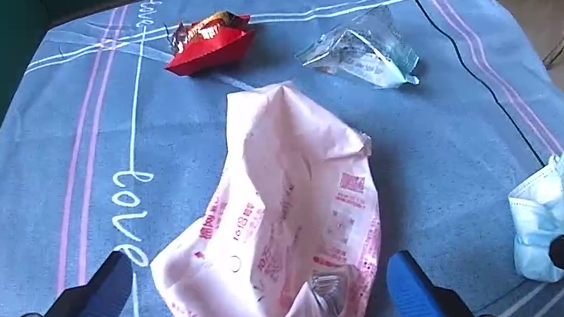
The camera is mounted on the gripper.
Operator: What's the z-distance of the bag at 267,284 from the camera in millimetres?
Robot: 110 millimeters
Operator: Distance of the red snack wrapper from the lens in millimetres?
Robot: 230 millimeters
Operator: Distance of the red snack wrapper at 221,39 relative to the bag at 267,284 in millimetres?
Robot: 179 millimeters
